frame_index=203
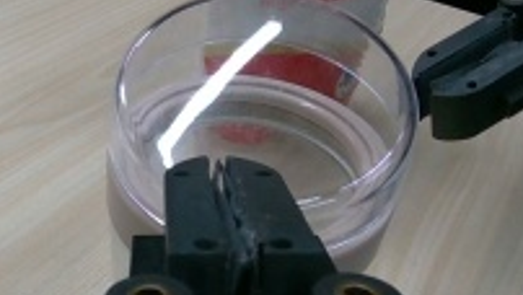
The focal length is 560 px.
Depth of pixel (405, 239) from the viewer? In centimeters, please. 27.3 centimeters
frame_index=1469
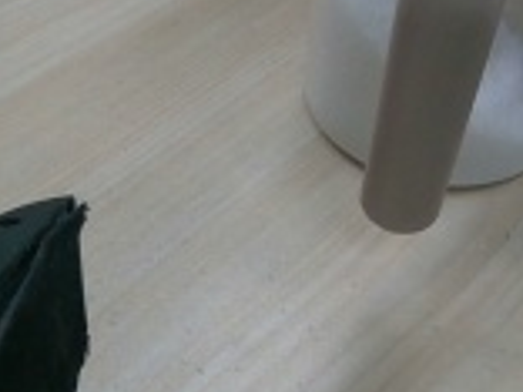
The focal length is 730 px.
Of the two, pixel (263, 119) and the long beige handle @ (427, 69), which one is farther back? pixel (263, 119)
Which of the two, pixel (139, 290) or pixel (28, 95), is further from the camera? pixel (28, 95)
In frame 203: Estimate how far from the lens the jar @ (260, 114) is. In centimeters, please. 16.6 centimeters
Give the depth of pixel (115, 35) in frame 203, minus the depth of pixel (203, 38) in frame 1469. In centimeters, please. 14.1 centimeters
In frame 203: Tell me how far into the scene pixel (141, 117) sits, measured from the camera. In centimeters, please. 13.8 centimeters
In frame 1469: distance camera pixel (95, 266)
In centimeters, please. 18.0 centimeters
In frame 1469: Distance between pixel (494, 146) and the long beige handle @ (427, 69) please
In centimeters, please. 6.3 centimeters
